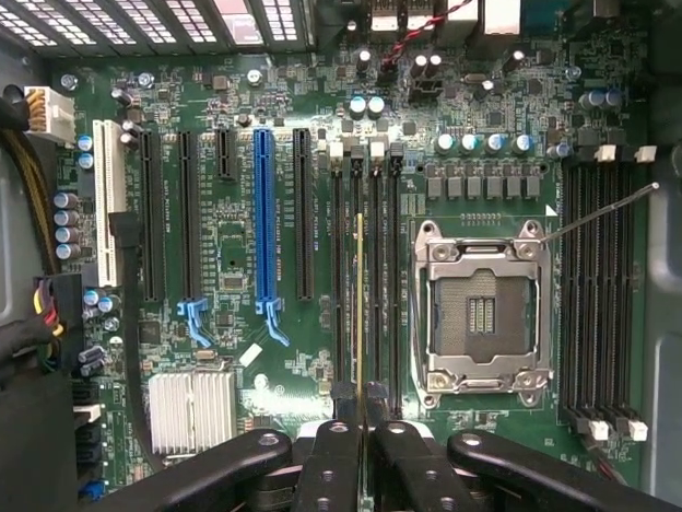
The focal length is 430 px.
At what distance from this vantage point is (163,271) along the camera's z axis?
234mm

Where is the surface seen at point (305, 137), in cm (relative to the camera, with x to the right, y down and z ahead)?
(-1.9, -6.2, 22.6)

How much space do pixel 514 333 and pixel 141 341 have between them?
205mm

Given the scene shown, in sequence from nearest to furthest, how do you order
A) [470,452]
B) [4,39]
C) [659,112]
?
[470,452] < [4,39] < [659,112]

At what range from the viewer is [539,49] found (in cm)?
23.3

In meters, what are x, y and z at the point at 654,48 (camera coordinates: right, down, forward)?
(0.166, -0.110, 0.230)

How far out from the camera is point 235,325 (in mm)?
236

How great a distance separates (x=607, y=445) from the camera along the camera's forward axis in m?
0.239

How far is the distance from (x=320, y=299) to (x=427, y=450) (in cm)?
14.2

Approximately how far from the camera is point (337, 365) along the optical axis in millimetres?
235

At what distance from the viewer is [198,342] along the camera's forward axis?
0.776 ft

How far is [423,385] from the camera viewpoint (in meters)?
0.235

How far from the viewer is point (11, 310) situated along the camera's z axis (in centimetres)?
20.9

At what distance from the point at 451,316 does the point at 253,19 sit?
7.00 inches

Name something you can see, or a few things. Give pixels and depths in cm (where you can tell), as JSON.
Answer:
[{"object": "processor socket", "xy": [483, 314], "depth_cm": 23.5}, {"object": "motherboard", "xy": [239, 270], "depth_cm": 23.6}, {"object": "ram", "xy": [360, 314]}]

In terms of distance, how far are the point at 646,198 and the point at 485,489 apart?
213 millimetres

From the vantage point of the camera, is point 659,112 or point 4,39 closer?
point 4,39

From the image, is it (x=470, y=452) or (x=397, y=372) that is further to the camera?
(x=397, y=372)
